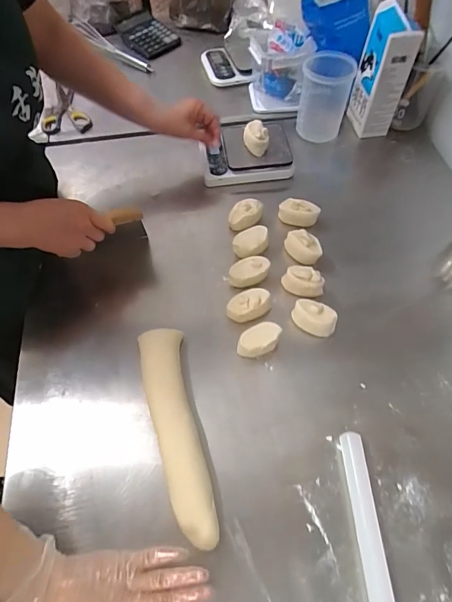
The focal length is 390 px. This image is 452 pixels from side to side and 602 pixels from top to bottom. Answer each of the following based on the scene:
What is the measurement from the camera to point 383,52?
2.217 ft

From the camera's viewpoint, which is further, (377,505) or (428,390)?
(428,390)

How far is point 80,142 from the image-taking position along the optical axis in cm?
84.4

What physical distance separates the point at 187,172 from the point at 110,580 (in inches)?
25.64

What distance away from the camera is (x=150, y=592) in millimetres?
398

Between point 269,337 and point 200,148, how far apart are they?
398 mm

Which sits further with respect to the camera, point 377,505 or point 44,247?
point 44,247

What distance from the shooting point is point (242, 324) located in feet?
1.971

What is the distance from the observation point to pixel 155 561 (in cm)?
41.3

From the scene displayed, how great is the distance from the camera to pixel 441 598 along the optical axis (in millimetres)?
421

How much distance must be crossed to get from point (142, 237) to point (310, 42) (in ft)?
1.669

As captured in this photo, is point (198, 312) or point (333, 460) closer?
point (333, 460)

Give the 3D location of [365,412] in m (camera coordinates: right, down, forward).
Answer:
(0.187, 0.150, 0.524)

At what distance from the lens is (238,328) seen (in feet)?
1.975

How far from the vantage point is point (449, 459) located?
0.492 m

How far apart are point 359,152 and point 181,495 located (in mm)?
748

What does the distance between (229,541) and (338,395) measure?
0.745 feet

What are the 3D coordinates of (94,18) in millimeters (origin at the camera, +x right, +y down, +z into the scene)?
(-353, -762, 1053)

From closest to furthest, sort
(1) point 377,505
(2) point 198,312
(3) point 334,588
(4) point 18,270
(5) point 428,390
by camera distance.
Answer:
(3) point 334,588, (1) point 377,505, (5) point 428,390, (4) point 18,270, (2) point 198,312

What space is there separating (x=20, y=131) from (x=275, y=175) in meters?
0.436

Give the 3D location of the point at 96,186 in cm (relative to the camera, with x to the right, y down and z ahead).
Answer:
(-25.1, -22.2, 75.9)

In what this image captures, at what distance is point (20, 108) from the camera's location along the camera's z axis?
1.619 feet

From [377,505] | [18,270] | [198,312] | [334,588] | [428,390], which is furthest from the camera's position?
[198,312]
